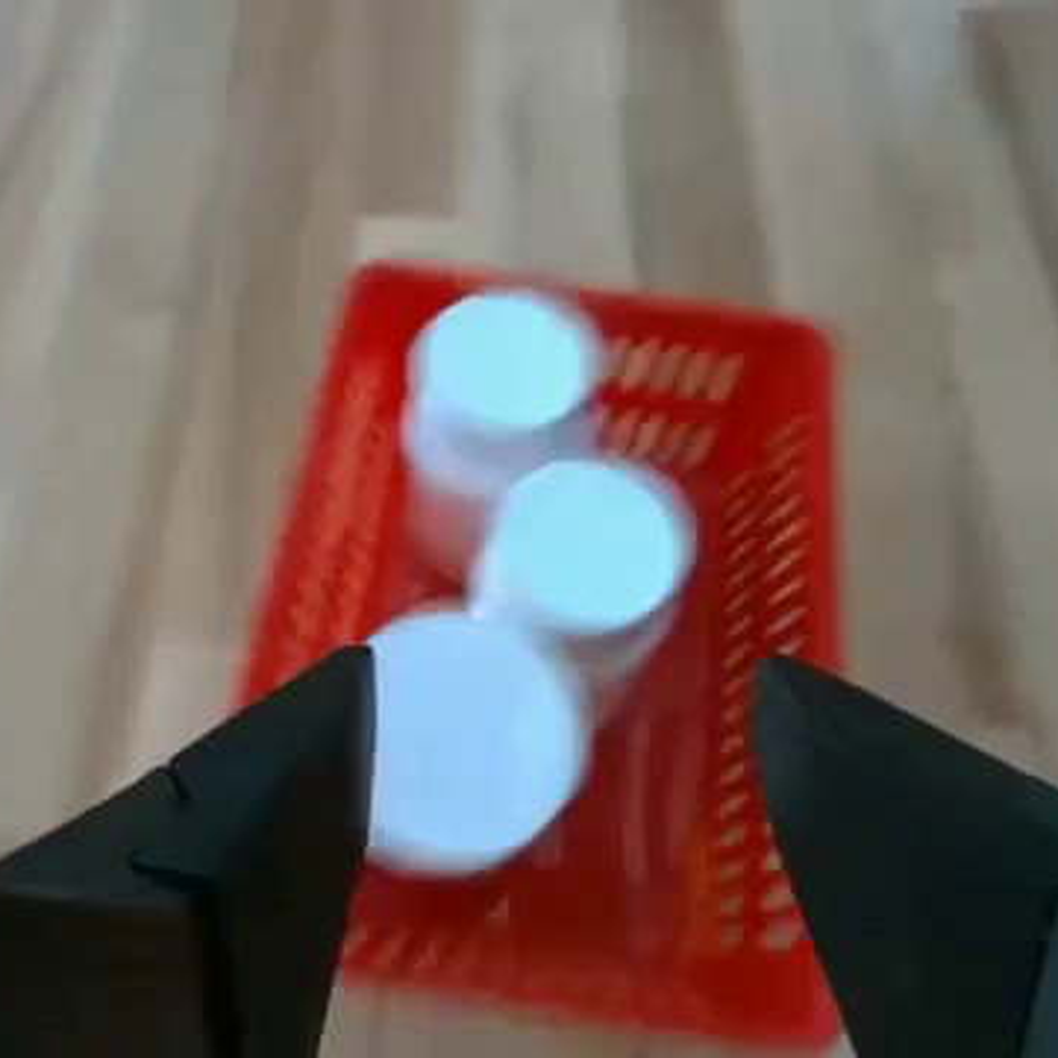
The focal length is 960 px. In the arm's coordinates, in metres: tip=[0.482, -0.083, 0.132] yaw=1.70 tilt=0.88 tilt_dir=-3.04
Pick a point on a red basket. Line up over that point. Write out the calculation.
Red basket: pixel (639, 930)
Spot straight below the gripper: (544, 820)
Gap right in the image ≈ 0.026 m
Gap up in the image ≈ -0.006 m
Image right, in the arm's axes = (cos(yaw), sin(yaw)) = (cos(1.70), sin(1.70)) = (-0.129, 0.992)
Image up, in the arm's axes = (-sin(yaw), cos(yaw)) = (-0.992, -0.129)
Move = gap right × image right + gap up × image up = 0.026 × (-0.129, 0.992) + (-0.006) × (-0.992, -0.129) = (0.003, 0.027) m
Goal = tip + move = (0.482, -0.083) + (0.003, 0.027) = (0.485, -0.056) m
Distance to move = √(0.003² + 0.027²) = 0.027 m
Lined up before moving (within 0.02 m)? 0.027 ≥ 0.02, so no
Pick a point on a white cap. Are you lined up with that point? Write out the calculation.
White cap: pixel (480, 736)
Spot straight below the gripper: (544, 820)
Gap right in the image ≈ -0.010 m
Gap up in the image ≈ 0.014 m
Image right, in the arm's axes = (cos(yaw), sin(yaw)) = (cos(1.70), sin(1.70)) = (-0.129, 0.992)
Image up, in the arm's axes = (-sin(yaw), cos(yaw)) = (-0.992, -0.129)
Move = gap right × image right + gap up × image up = -0.010 × (-0.129, 0.992) + 0.014 × (-0.992, -0.129) = (-0.013, -0.012) m
Goal = tip + move = (0.482, -0.083) + (-0.013, -0.012) = (0.469, -0.095) m
Distance to move = √((-0.013)² + (-0.012)²) = 0.018 m
Lined up (within 0.02 m)? 0.018 < 0.02, so yes
